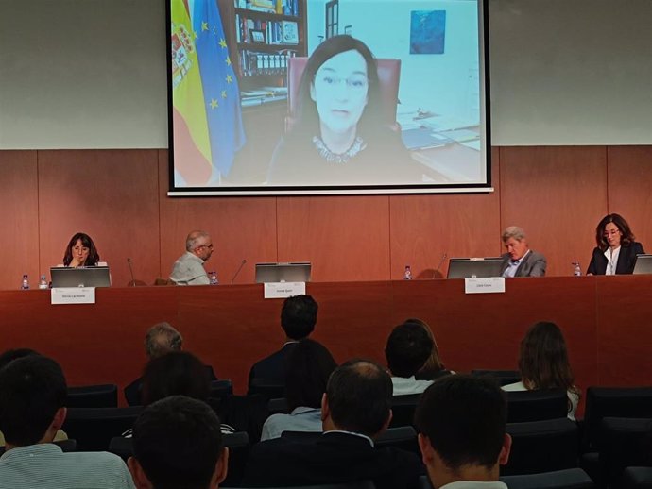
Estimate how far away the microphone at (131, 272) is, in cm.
833.6
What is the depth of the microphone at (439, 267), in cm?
861.7
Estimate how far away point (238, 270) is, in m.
8.406
